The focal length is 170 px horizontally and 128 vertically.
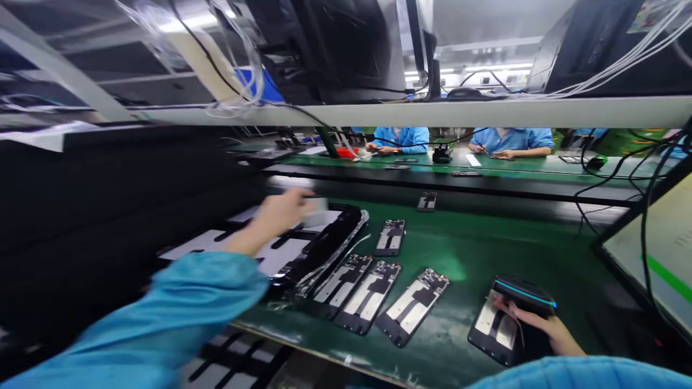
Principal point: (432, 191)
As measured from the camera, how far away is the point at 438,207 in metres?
0.672

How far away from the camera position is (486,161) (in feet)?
3.844

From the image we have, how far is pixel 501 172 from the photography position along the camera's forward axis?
1.036 m

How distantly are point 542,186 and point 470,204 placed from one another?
1.818 feet

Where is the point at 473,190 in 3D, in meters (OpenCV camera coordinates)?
(0.196, -0.009, 0.803)

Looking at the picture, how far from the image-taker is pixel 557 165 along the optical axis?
43.77 inches

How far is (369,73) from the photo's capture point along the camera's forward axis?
1.629 feet

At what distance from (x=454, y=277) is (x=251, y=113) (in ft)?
2.285

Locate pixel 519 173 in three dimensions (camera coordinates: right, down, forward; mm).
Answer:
(546, -149, 1060)

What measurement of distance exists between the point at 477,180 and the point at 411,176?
424 mm

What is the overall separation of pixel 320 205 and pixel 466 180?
748 mm

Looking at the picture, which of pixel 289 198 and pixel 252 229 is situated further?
pixel 289 198

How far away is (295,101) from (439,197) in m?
0.596

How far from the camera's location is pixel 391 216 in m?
0.627

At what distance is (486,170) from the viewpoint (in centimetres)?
104.3

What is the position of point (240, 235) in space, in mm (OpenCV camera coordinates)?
(-318, 97, 282)

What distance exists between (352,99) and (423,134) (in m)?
0.912

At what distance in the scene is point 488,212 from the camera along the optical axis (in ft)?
2.131

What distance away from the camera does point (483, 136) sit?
137.9cm
